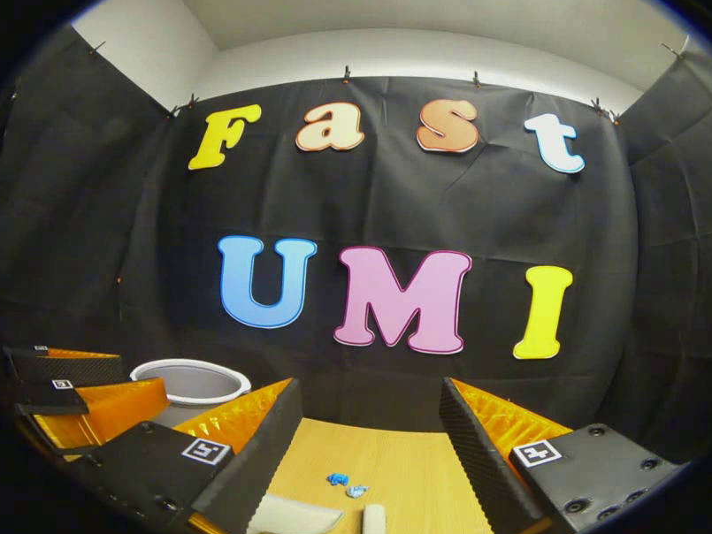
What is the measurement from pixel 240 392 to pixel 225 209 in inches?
23.33

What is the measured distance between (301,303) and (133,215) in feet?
2.339

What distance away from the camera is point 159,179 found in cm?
80.2

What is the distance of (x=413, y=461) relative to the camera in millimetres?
505

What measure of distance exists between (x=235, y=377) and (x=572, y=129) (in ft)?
4.332

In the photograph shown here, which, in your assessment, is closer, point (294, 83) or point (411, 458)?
point (411, 458)

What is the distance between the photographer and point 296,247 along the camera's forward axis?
28.66 inches

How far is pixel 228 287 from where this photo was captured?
29.09 inches

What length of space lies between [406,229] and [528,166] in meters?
0.452

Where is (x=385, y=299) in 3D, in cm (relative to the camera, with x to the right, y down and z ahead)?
(7.0, 8.9, 67.8)

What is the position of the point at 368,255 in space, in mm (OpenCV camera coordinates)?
(31, -33, 697)

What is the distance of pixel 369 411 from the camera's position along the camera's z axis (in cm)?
66.9

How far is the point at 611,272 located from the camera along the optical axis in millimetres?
596

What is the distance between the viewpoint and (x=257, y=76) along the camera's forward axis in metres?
0.969

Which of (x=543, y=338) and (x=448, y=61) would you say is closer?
(x=543, y=338)

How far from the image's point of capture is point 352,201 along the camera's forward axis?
2.394 feet

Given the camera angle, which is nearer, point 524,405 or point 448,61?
point 524,405

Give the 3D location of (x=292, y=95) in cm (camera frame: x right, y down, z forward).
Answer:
(-23.6, -68.9, 81.2)

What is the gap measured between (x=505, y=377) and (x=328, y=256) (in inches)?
23.51

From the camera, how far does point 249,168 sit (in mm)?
773

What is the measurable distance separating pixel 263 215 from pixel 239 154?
272 mm
